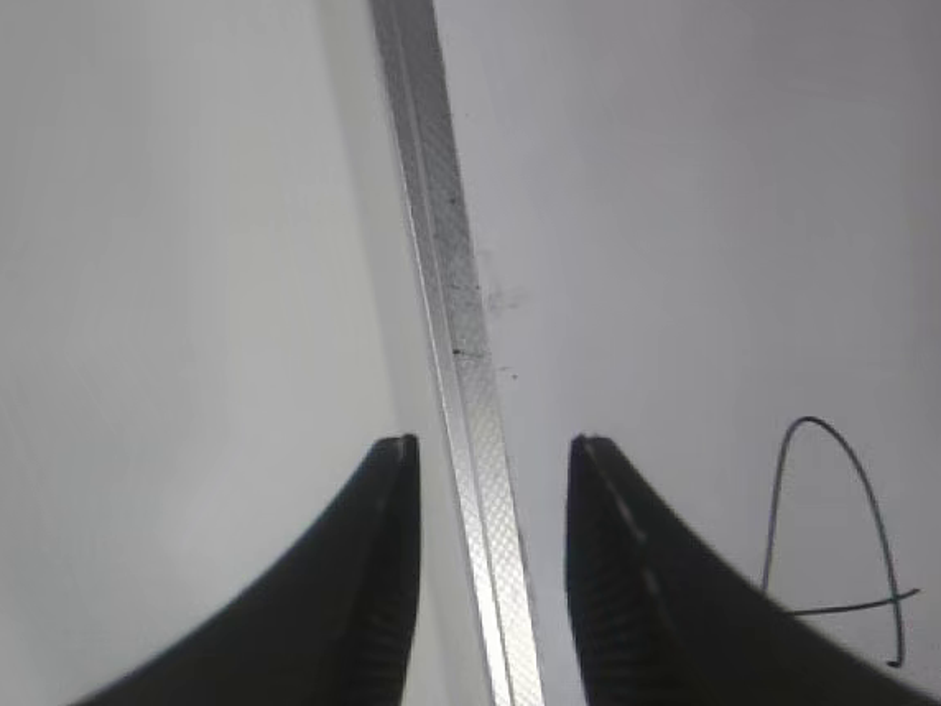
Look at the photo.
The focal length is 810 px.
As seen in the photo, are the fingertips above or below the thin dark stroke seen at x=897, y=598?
Above
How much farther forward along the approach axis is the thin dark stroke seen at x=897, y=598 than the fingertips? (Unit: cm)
14.8 cm
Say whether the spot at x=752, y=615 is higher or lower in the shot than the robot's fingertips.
Lower
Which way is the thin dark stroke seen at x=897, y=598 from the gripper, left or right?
Right
